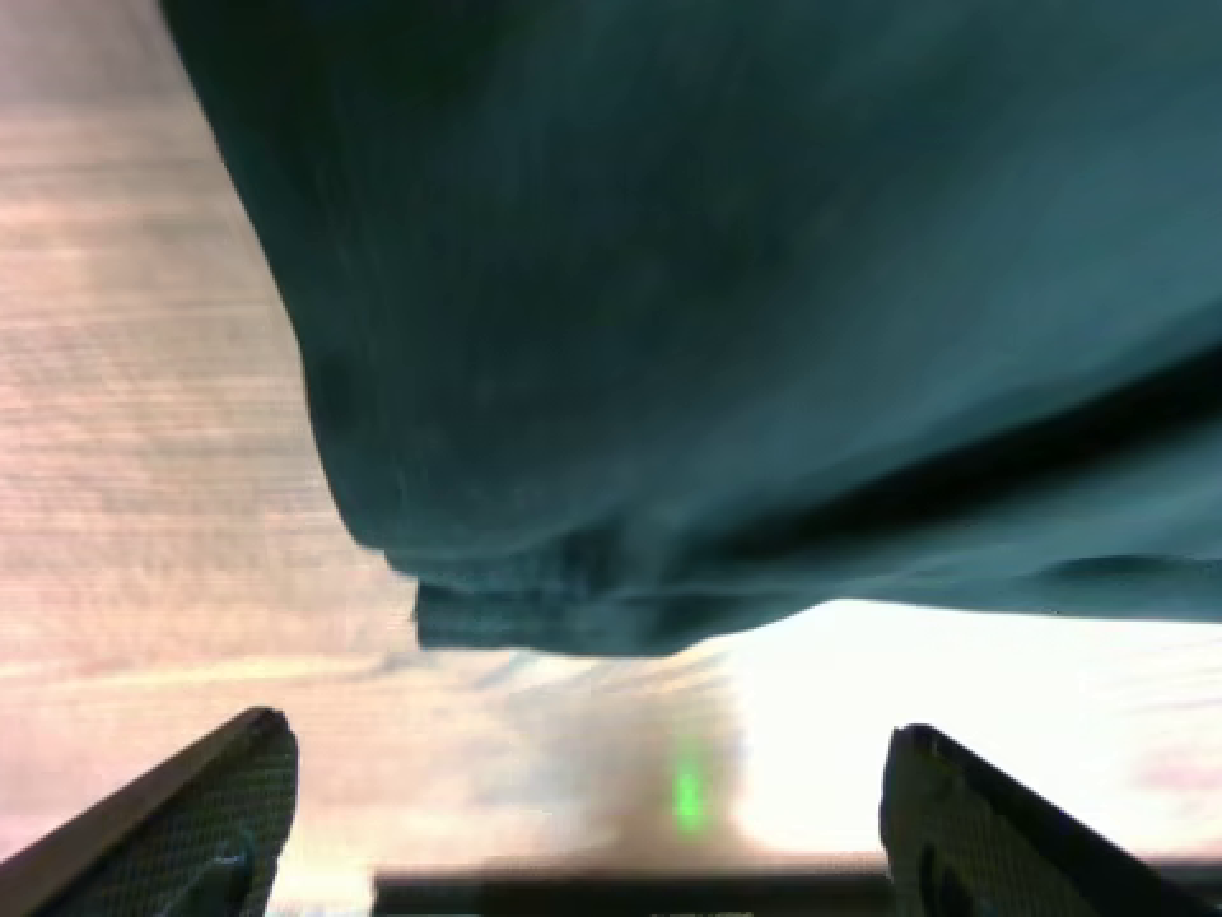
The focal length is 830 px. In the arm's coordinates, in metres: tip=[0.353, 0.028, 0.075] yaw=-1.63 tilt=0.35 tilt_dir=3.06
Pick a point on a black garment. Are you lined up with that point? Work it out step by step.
Black garment: pixel (821, 301)
Where the gripper would land: (595, 351)
Offset right in the image: about 0.037 m
Offset up in the image: about 0.011 m
Image right, in the arm's axes = (cos(yaw), sin(yaw)) = (cos(-1.63), sin(-1.63)) = (-0.059, -0.998)
Image up, in the arm's axes = (-sin(yaw), cos(yaw)) = (0.998, -0.059)
Move = offset right * image right + offset up * image up = 0.037 * (-0.059, -0.998) + 0.011 * (0.998, -0.059) = (0.009, -0.038) m
New position = tip + move = (0.353, 0.028) + (0.009, -0.038) = (0.362, -0.010) m
Length of the move = sqrt(0.009^2 + (-0.038)^2) = 0.039 m
Lined up (within 0.02 m)? 0.039 >= 0.02, so no
